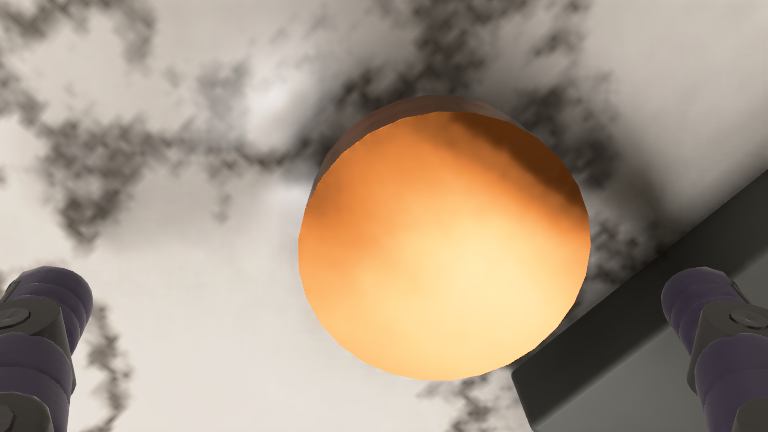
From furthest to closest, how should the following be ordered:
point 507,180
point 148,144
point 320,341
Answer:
1. point 320,341
2. point 148,144
3. point 507,180

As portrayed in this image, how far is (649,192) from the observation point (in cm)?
16.0

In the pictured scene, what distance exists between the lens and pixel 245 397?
180 mm

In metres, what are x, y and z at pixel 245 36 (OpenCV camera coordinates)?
(-0.034, -0.045, 0.143)

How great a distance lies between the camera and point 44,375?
9.6 cm

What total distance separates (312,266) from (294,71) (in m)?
0.050

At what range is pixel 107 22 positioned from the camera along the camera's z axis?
142 millimetres

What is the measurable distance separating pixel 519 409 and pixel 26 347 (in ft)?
0.461

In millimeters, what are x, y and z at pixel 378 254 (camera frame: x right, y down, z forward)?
(-1, 9, 137)

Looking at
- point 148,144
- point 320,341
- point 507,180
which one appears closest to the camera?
point 507,180

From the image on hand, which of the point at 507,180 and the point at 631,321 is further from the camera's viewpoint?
the point at 631,321

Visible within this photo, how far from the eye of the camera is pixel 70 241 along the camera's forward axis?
0.528 feet

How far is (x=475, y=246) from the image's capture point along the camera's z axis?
0.137m

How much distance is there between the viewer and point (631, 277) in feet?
0.550

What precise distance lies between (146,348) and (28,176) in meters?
0.059

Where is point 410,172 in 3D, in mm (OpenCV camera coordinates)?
(6, -10, 131)

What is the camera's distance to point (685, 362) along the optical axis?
149 millimetres

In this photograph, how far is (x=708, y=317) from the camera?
0.112 m

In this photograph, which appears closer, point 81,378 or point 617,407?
point 617,407

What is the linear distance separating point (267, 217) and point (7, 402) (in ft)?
0.274

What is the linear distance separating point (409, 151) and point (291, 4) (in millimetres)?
48

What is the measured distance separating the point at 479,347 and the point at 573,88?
0.071 metres
